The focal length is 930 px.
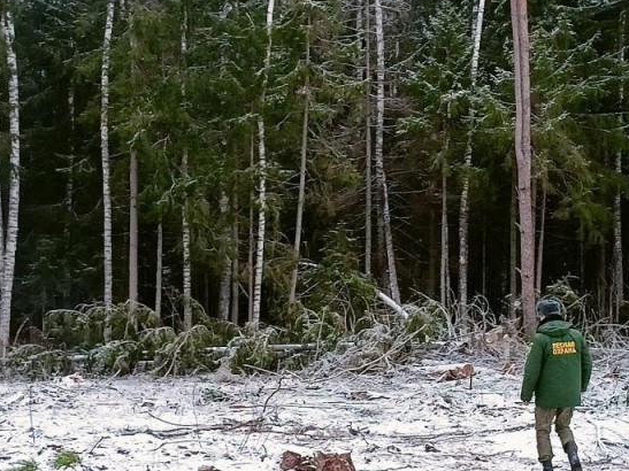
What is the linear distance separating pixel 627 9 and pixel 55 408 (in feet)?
55.7

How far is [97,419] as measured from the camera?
37.9ft

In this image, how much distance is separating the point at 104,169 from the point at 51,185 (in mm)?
6041

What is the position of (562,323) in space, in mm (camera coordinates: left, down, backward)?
(-2352, 829, -8570)

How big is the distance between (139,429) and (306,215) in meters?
14.1

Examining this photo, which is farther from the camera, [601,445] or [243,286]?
[243,286]

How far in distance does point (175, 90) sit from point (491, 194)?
28.0 feet

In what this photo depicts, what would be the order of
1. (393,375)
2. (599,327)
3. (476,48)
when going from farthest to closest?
(476,48) → (599,327) → (393,375)

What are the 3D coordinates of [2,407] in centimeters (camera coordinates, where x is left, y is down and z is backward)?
(413, 230, -1265)

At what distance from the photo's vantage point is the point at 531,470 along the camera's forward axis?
8.72 metres

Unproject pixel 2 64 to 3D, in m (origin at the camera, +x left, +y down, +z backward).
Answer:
(7.00, -3.83, -22.01)

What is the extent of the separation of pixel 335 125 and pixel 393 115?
8.26 feet

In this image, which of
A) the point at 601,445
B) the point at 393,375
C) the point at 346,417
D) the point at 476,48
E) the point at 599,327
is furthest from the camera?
the point at 476,48

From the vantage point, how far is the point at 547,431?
27.3 feet

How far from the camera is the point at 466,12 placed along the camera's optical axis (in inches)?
973

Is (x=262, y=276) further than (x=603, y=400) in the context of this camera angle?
Yes

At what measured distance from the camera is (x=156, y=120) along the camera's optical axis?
2119cm

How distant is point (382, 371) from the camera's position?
51.3 feet

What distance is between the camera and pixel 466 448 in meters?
9.79

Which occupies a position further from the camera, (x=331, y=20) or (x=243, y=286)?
(x=243, y=286)

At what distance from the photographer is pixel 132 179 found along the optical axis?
73.7 ft

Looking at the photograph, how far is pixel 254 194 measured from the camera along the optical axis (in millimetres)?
20215

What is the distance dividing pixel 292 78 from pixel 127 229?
8.26 m
